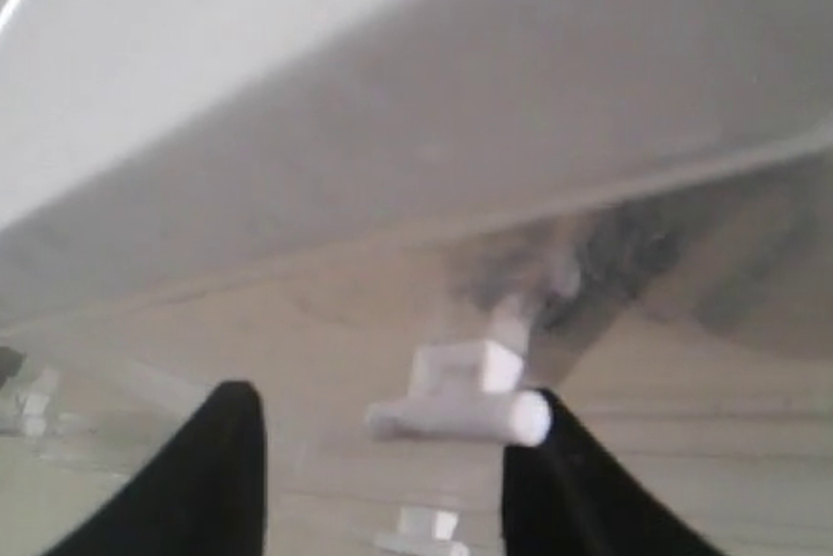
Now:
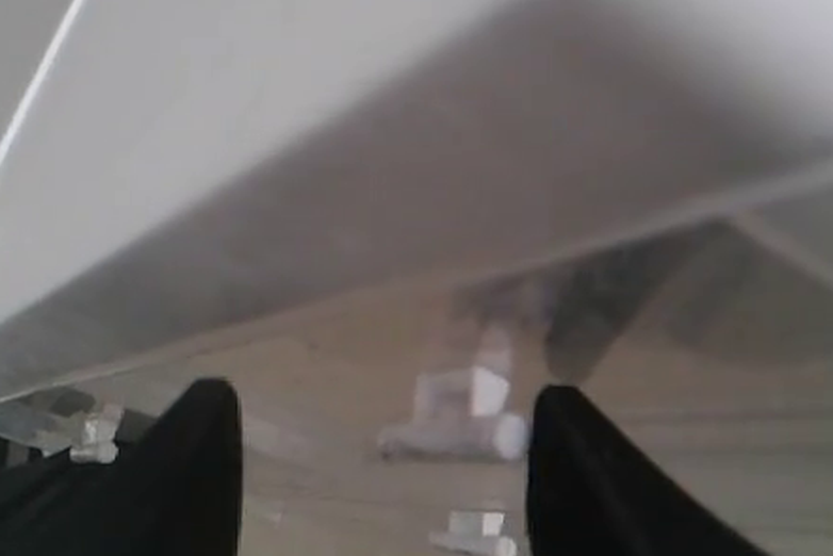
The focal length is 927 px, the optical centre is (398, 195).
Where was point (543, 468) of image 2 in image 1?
on the gripper
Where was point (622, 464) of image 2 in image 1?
on the gripper
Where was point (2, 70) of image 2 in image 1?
out of view
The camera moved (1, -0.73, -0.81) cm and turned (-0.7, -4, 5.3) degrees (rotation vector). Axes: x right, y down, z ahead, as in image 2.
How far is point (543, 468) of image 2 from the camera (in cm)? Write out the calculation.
In image 1: it moves with the camera, so can't triangulate
Depth by eye ≈ 10.8 cm
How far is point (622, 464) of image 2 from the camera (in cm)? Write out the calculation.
In image 1: it moves with the camera, so can't triangulate
Depth by eye ≈ 9.4 cm
